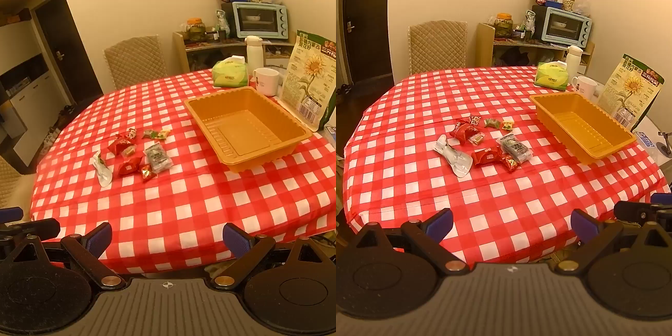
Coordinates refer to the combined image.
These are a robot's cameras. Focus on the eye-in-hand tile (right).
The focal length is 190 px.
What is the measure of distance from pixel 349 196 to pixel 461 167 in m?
0.272

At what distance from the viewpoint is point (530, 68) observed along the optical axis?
0.888m

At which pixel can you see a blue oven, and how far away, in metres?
[566, 26], 1.211 metres

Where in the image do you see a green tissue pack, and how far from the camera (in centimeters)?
[552, 75], 69.7 centimeters

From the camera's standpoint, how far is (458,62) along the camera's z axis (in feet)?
4.139

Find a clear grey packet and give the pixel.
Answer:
(516,147)

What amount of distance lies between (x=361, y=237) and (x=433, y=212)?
0.272m

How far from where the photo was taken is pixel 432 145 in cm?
44.3

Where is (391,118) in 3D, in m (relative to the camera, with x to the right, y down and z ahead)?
(-0.350, -0.151, 0.509)

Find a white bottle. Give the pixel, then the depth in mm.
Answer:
(573, 61), 735 mm

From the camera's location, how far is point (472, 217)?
13.17 inches

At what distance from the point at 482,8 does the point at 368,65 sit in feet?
7.428

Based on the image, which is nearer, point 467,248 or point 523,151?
point 467,248

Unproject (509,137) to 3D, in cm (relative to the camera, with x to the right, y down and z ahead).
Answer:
(1.2, -7.3, 45.9)

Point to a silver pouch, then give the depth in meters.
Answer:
(455,158), 0.398 meters

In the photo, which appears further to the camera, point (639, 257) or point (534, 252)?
point (534, 252)

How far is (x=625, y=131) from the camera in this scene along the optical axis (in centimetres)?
47.5

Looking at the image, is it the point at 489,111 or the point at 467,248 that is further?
the point at 489,111

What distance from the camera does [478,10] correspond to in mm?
1137

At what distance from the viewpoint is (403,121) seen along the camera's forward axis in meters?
0.501

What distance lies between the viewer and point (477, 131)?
1.560 feet

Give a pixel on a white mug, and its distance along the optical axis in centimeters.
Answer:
[584,86], 65.4 centimeters
